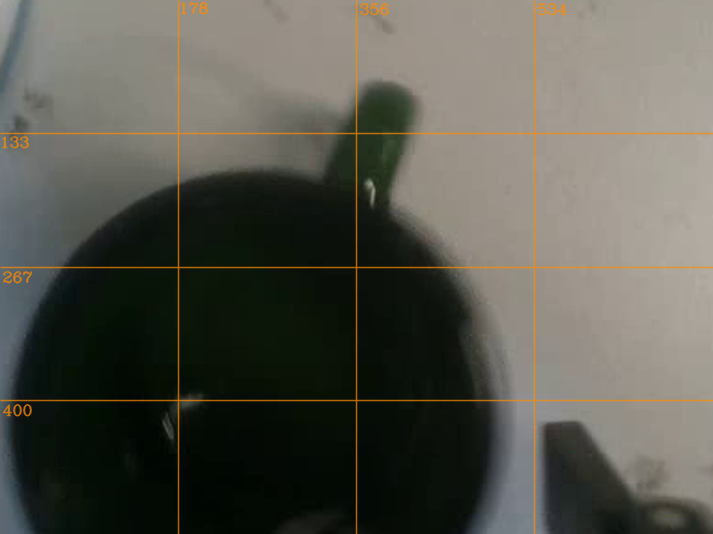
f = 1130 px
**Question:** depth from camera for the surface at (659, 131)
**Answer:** about 27.9 cm

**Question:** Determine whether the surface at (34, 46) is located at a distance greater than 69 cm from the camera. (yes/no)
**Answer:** no

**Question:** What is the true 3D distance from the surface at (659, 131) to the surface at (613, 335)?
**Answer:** about 5.0 cm

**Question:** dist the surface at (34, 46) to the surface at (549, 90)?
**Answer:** about 12.9 cm

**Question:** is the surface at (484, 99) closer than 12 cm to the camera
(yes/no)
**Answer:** no

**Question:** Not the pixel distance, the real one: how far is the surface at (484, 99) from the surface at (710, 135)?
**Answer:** about 5.3 cm

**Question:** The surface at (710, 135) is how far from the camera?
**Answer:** about 27.8 cm

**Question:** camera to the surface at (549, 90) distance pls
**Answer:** about 27.9 cm

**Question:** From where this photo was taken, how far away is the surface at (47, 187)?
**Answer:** about 28.5 cm

